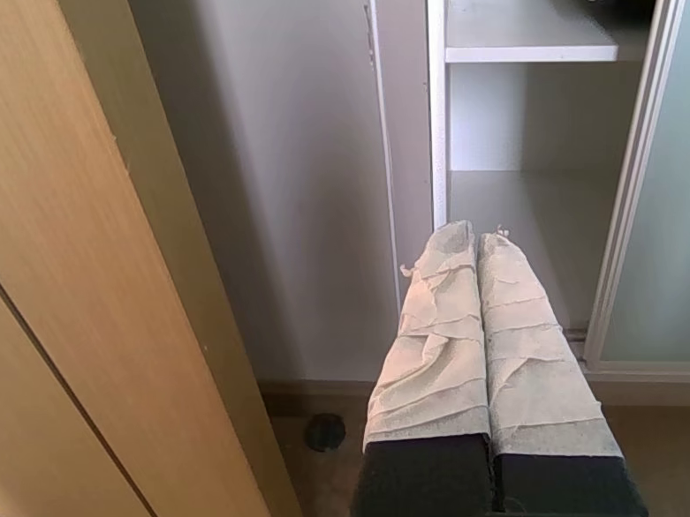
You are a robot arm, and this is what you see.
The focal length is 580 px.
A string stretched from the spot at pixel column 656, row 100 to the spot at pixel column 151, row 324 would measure 522 millimetres.
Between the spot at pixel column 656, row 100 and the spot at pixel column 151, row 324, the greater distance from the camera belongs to the spot at pixel column 656, row 100.
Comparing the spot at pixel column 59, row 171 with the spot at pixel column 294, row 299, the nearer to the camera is the spot at pixel column 59, row 171.
